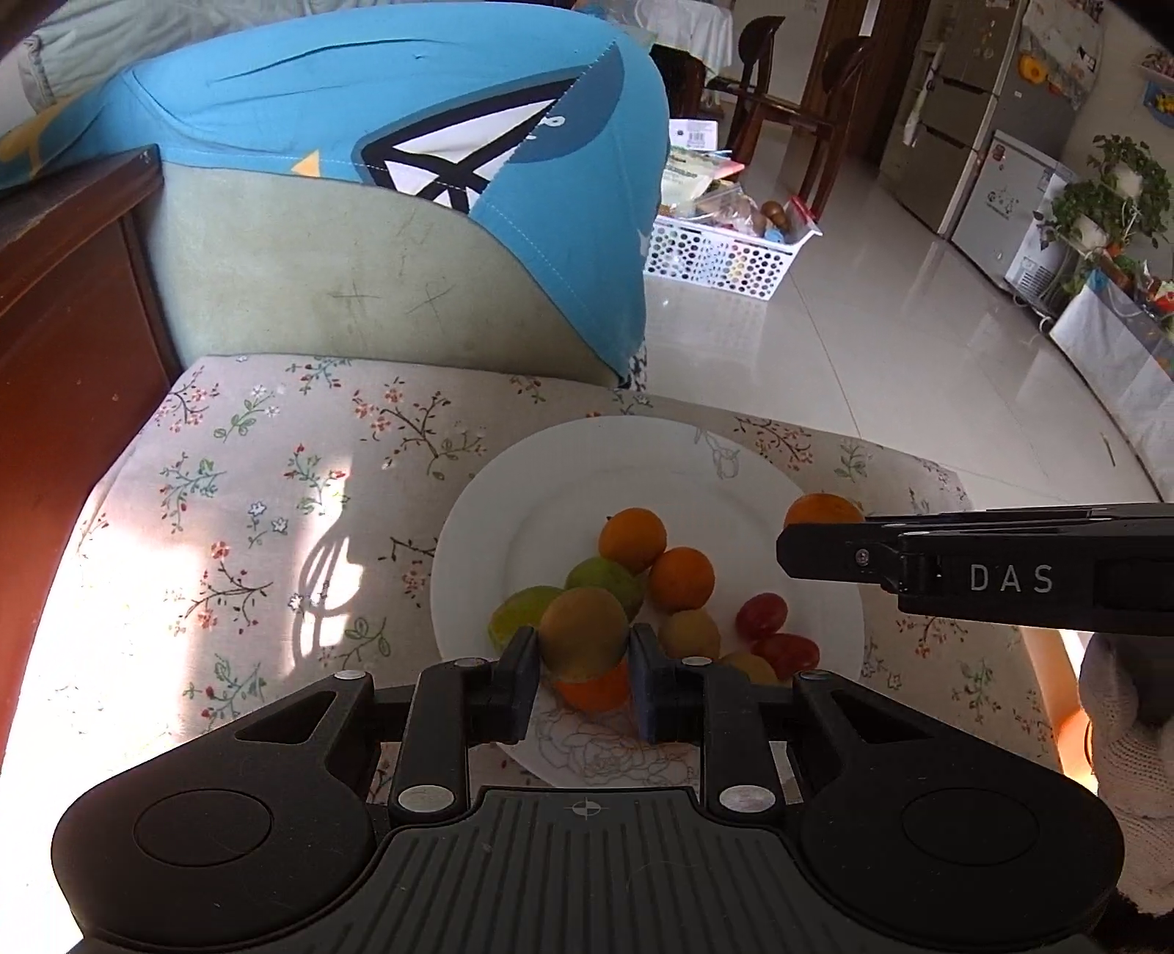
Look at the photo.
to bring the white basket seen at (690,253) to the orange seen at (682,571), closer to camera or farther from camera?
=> closer
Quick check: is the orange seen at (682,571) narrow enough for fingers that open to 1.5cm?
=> nope
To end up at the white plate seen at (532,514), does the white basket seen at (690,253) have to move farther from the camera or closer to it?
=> closer
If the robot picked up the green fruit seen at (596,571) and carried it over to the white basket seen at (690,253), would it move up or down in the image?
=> up
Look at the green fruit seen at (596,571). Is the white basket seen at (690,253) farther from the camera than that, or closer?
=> farther
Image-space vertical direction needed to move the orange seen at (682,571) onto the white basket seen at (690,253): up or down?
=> up
